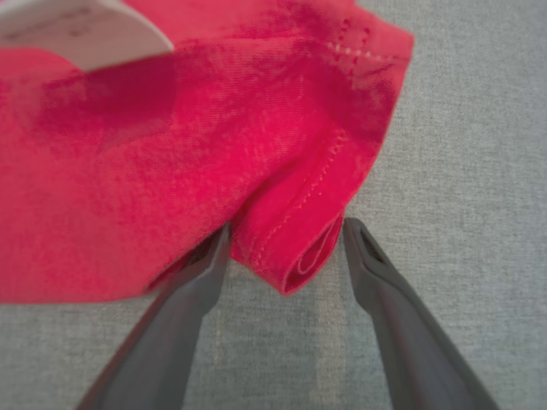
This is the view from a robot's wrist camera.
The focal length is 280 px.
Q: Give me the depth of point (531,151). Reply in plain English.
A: Point (531,151) lies at roughly 130 mm from the camera.
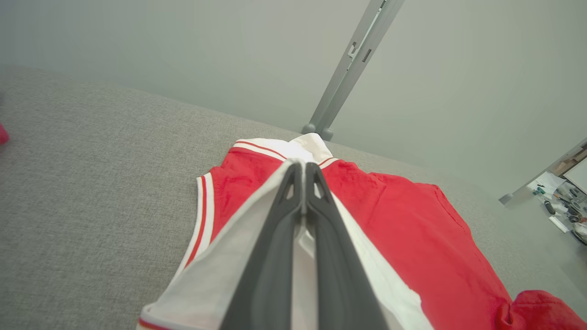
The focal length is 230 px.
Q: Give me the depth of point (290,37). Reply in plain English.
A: Point (290,37) lies at roughly 545 mm from the camera.
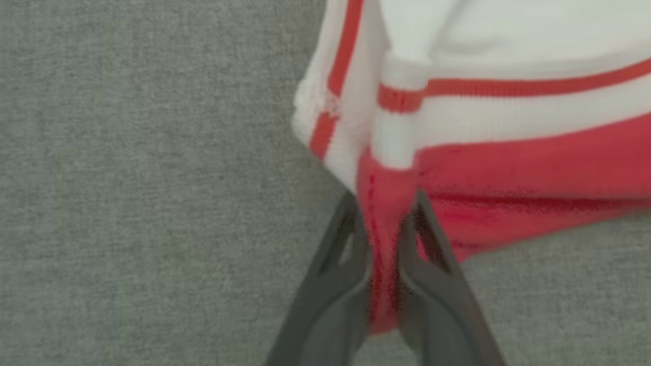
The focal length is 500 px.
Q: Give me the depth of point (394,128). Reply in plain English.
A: Point (394,128) lies at roughly 107 mm from the camera.
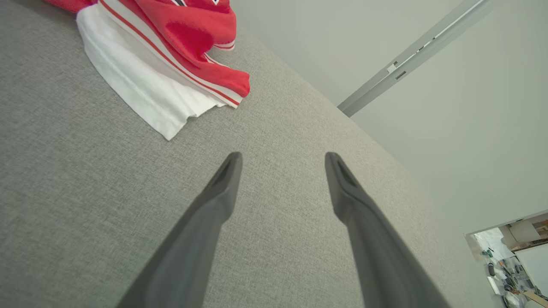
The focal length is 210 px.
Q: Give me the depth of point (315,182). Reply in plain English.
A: Point (315,182) lies at roughly 273 mm from the camera.
